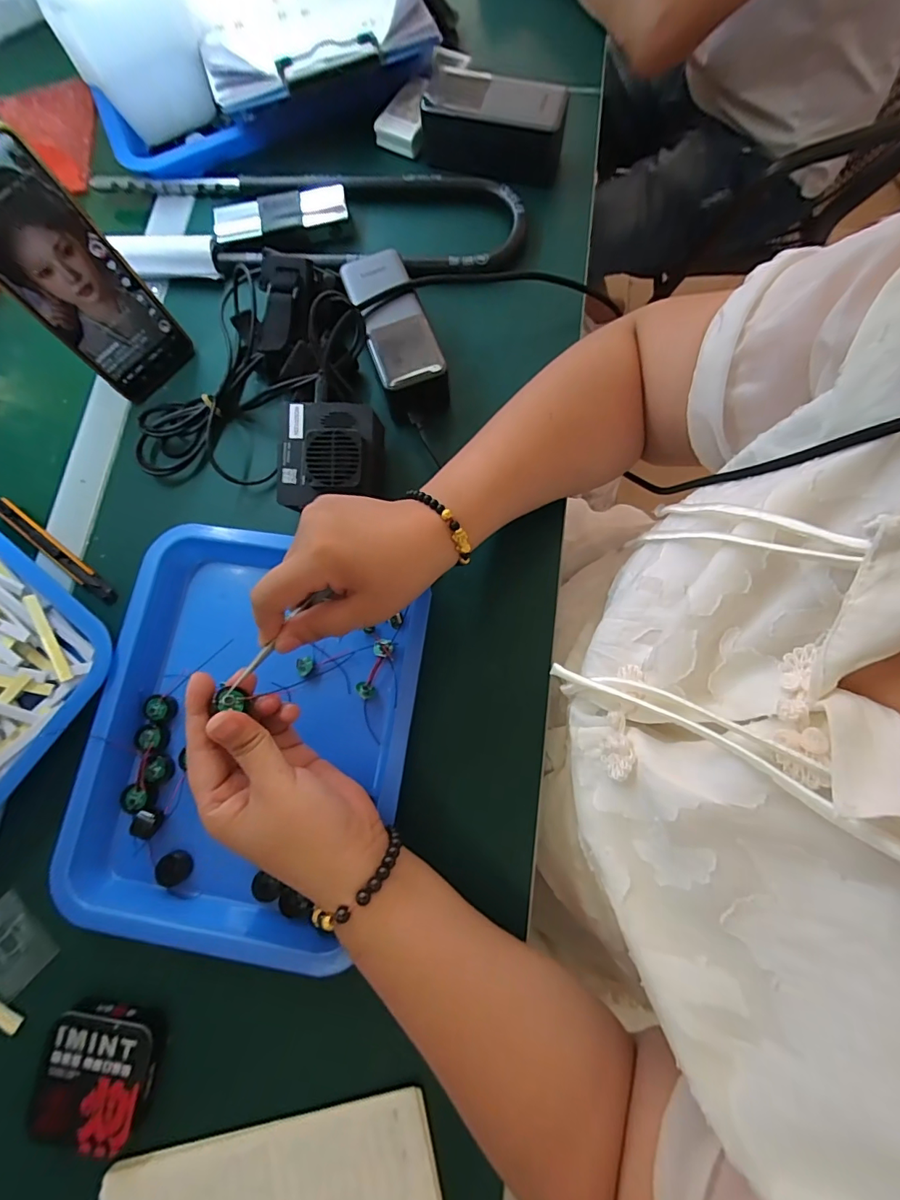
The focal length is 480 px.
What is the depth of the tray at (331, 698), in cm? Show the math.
Edge pixels: (289, 538), (164, 947)
Physical size ≈ 31.5 cm
Apparent size = √((289 - 164)² + (947 - 538)²) = 428 px
Distance from the camera = focal length · physical size / apparent size = 480 · 31.5 / 428 = 35.3 cm
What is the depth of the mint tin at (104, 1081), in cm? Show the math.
Edge pixels: (124, 1004), (79, 1156)
Physical size ≈ 10.1 cm
Apparent size = √((124 - 79)² + (1156 - 1004)²) = 159 px
Distance from the camera = focal length · physical size / apparent size = 480 · 10.1 / 159 = 30.5 cm
